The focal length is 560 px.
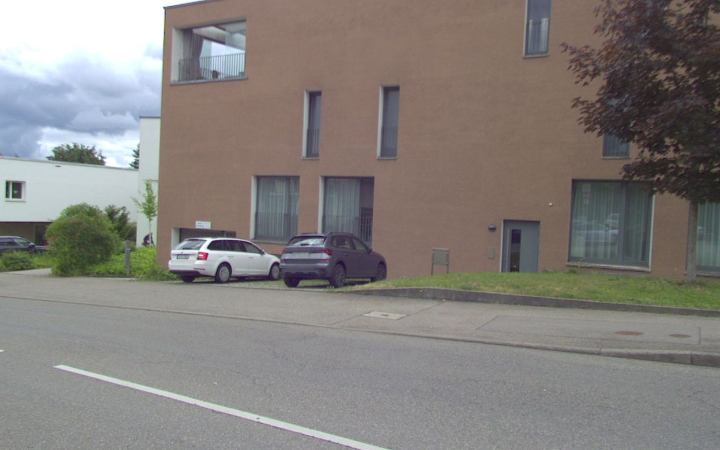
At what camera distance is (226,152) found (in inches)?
898

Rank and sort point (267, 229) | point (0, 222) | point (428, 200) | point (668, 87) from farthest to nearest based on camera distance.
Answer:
point (0, 222), point (267, 229), point (428, 200), point (668, 87)

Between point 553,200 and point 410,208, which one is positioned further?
point 410,208

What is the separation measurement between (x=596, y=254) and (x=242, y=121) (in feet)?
45.7

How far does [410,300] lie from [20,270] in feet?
71.1

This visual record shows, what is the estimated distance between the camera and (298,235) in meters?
21.5

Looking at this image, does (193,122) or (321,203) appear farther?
(193,122)

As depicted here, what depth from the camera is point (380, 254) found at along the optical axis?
20195 millimetres

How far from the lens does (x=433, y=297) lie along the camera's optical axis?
12.3 metres

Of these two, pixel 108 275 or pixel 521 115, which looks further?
pixel 108 275

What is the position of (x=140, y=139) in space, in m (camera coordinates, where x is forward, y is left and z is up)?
(35.59, 14.45, 5.47)

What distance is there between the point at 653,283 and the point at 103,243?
1923 centimetres

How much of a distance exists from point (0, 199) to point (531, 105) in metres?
37.7

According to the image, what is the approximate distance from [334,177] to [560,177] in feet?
25.6

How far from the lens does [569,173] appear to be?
1787 centimetres

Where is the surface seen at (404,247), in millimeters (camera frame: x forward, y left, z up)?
(19891, -1546, -777)

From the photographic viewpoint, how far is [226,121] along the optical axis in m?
22.9

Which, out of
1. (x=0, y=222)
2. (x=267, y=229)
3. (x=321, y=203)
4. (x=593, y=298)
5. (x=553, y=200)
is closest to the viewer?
(x=593, y=298)

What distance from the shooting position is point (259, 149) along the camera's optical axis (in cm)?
2224

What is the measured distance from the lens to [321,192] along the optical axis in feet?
69.7

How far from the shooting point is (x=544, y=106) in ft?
59.6

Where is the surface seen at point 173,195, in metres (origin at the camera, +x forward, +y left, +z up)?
(23.91, 8.21, 1.26)

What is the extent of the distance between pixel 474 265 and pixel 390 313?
25.6 ft
